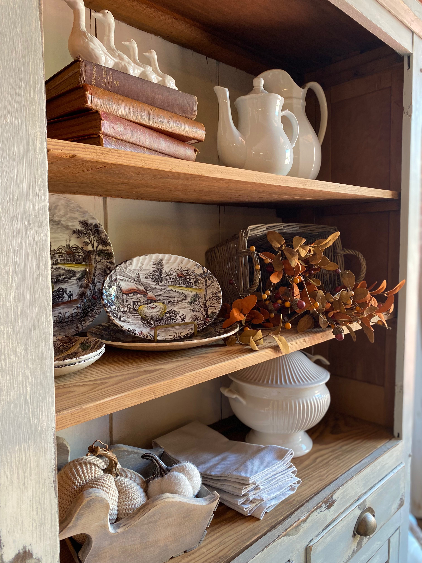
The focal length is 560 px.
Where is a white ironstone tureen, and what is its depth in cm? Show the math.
Position in the image: (280, 401)
Edge pixels: (230, 404), (329, 397)
Size in pixels = √((329 − 230)² + (404 − 397)²) = 99 px
Actual size ≈ 21.2 cm
Distance = focal length × actual size / size in pixels = 560 × 21.2 / 99 = 119.9 cm
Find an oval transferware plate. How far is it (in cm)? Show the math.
Position in the image: (147, 345)
Edge pixels: (90, 335), (237, 330)
Size in pixels = √((237 − 90)² + (335 − 330)²) = 147 px
Actual size ≈ 25.7 cm
Distance = focal length × actual size / size in pixels = 560 × 25.7 / 147 = 97.9 cm
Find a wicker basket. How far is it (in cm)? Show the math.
Position in the image: (246, 261)
Edge pixels: (206, 264), (359, 252)
Size in pixels = √((359 − 206)² + (264 − 252)²) = 153 px
Actual size ≈ 33.2 cm
Distance = focal length × actual size / size in pixels = 560 × 33.2 / 153 = 121.5 cm
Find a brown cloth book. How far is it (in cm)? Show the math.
Position in the image: (125, 112)
Edge pixels: (49, 99), (204, 130)
Size in pixels = √((204 − 49)² + (130 − 99)²) = 158 px
Actual size ≈ 22.9 cm
Distance = focal length × actual size / size in pixels = 560 × 22.9 / 158 = 81.2 cm
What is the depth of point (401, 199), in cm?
125.4
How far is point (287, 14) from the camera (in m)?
1.120
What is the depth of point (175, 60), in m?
1.189
